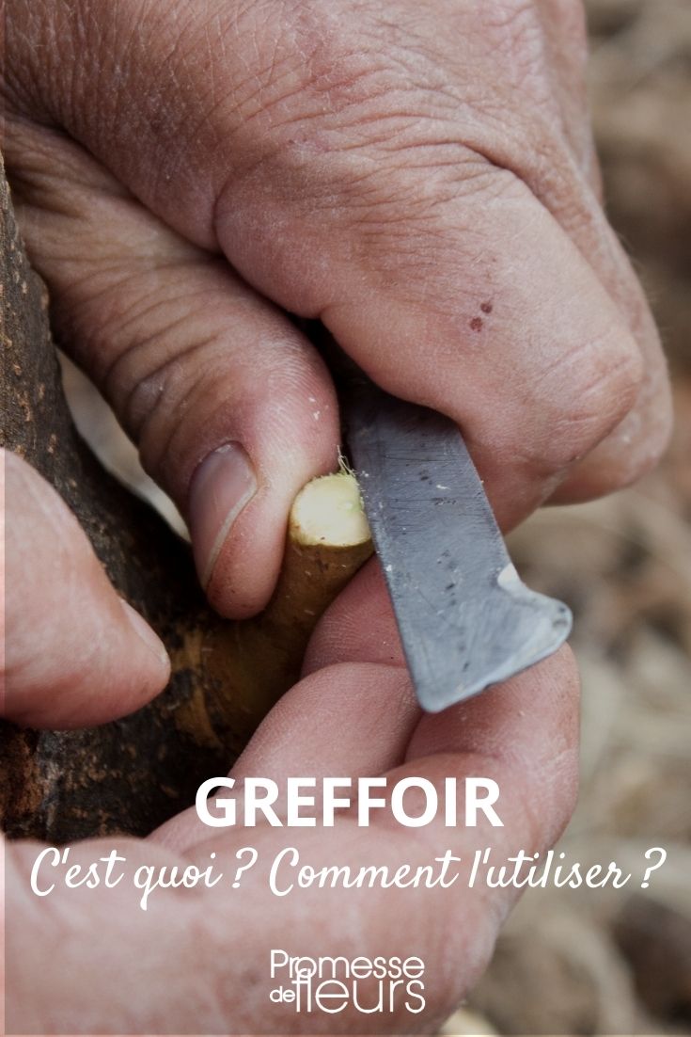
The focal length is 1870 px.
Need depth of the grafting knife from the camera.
28.0 centimeters.
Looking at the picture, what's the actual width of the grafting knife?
1.8 centimeters.
